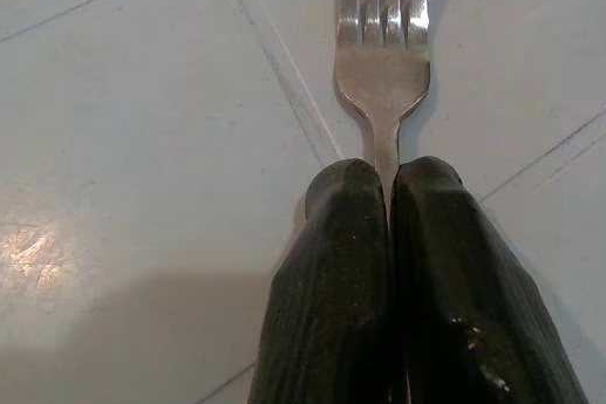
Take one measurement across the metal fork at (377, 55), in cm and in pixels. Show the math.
Actual size ≈ 2.5 cm
Endpoints: (335, 55), (429, 55)
Size in the image = 429 − 335 = 94 px
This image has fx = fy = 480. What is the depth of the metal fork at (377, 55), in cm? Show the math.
Distance from the camera = focal length × actual size / size in the image = 480 × 2.5 / 94 = 12.8 cm
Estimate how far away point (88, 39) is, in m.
0.120
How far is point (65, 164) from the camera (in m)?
0.107
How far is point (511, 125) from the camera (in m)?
0.112
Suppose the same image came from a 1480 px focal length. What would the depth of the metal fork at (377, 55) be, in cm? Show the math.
Distance from the camera = focal length × actual size / size in the image = 1480 × 2.5 / 94 = 39.4 cm
